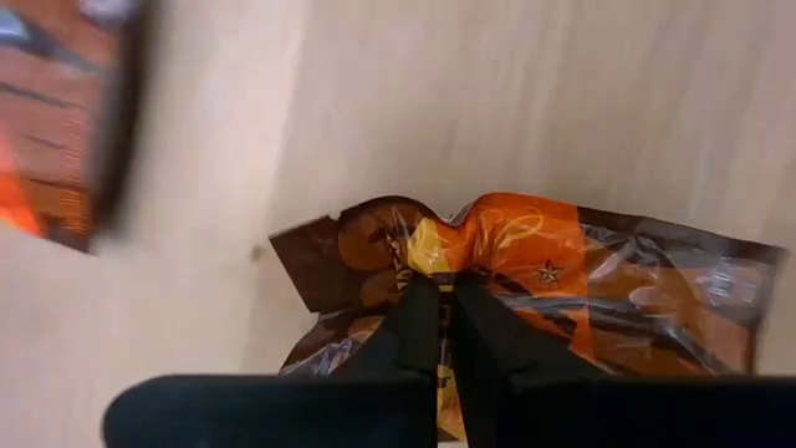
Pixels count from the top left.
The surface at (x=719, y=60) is 0.0 cm above the work surface.
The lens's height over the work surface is 11.8 cm.
